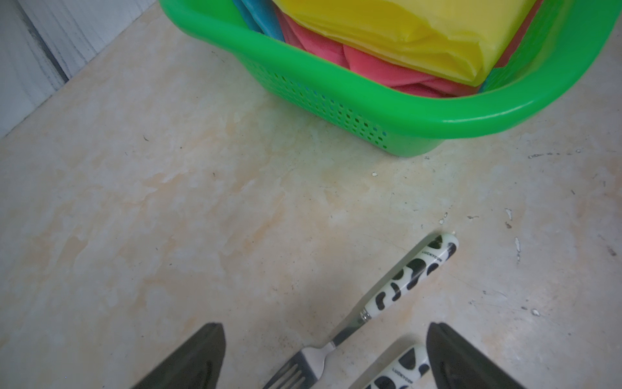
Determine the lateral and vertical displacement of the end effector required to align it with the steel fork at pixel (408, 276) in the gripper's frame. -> right by 2.6 inches and down by 1.0 inches
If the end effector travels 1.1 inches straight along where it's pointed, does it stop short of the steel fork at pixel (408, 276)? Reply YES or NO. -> YES
